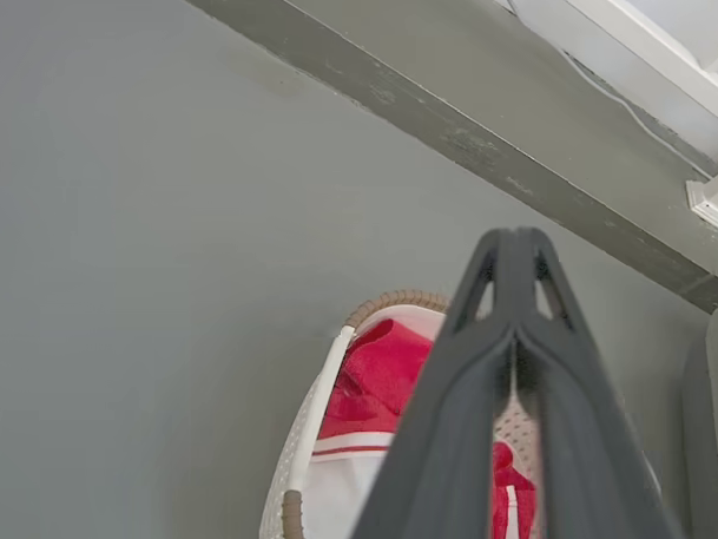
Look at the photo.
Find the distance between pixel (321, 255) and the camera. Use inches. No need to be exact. 25 inches
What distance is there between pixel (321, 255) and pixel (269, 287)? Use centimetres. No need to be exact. 7 centimetres
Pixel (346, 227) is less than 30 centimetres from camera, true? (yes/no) no
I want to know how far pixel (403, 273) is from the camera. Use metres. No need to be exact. 0.65 metres
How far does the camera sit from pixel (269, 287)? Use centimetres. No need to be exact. 58 centimetres
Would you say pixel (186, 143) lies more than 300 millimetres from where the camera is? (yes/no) yes
